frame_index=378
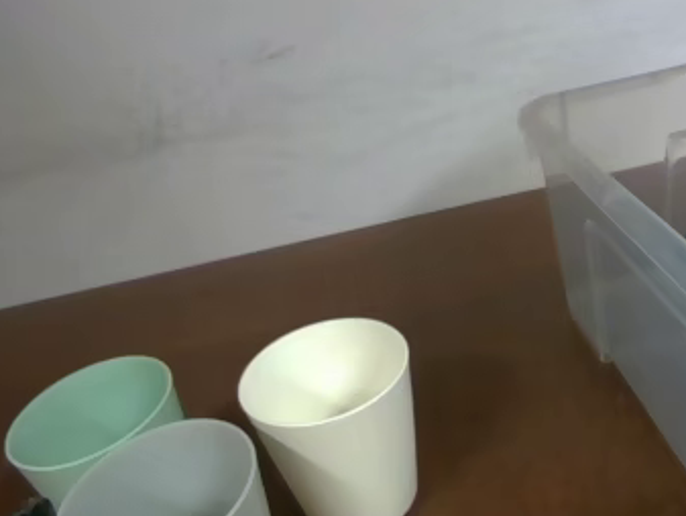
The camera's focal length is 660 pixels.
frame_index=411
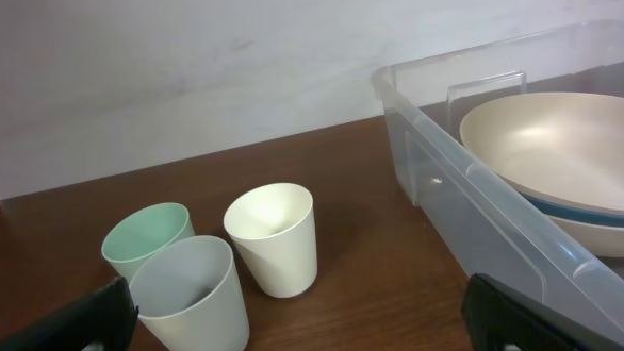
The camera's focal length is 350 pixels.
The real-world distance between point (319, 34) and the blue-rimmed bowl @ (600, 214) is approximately 0.442 m.
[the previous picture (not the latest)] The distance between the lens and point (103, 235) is 0.630 m.
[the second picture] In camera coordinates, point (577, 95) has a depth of 0.379 m.
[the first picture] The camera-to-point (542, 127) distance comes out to 0.341 m.
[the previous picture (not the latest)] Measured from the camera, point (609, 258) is 0.304 m away.
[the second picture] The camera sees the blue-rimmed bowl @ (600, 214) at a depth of 0.252 m.
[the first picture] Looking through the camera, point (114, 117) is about 0.587 m away.
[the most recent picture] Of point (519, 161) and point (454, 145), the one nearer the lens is point (454, 145).
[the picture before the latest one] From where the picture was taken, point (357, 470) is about 0.276 m away.
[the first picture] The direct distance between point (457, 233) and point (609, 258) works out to 0.272 m.
